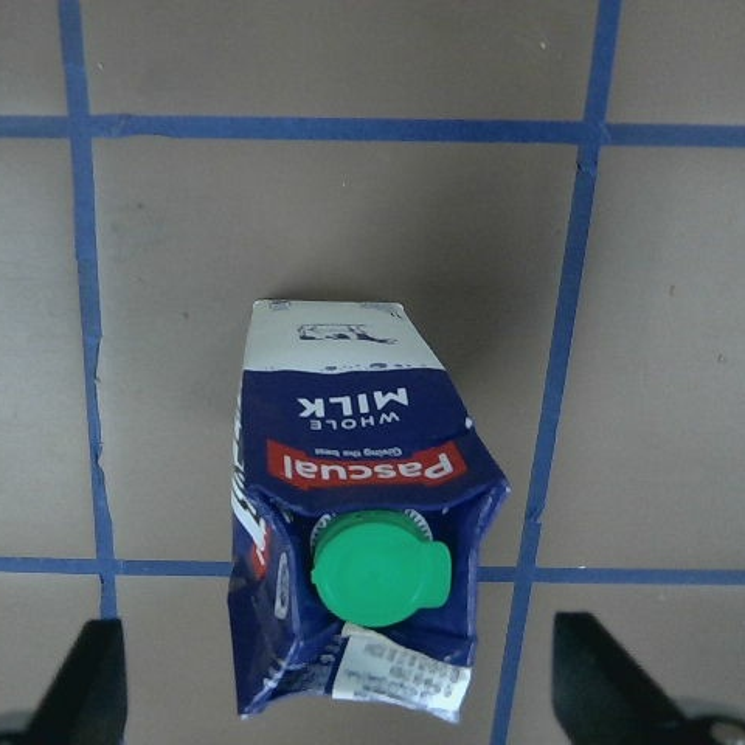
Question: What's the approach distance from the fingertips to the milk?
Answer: Approx. 2.6 cm

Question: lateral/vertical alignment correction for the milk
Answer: Right 0.7 cm and up 1.1 cm

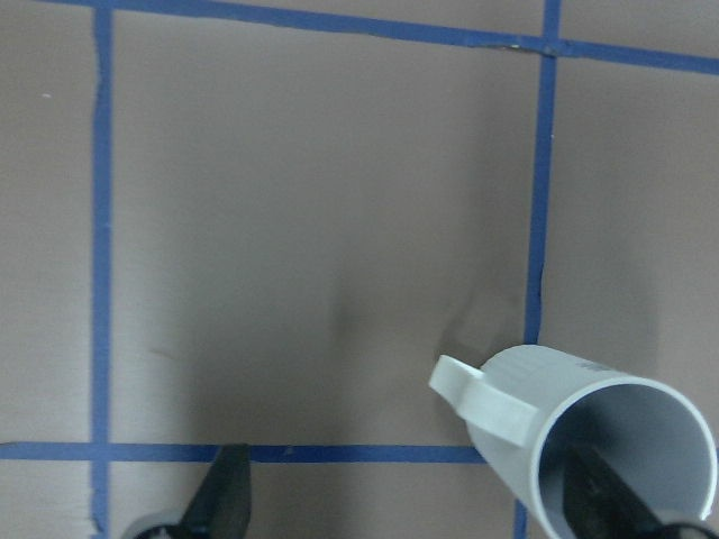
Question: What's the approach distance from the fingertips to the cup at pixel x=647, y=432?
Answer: Approx. 8.7 cm

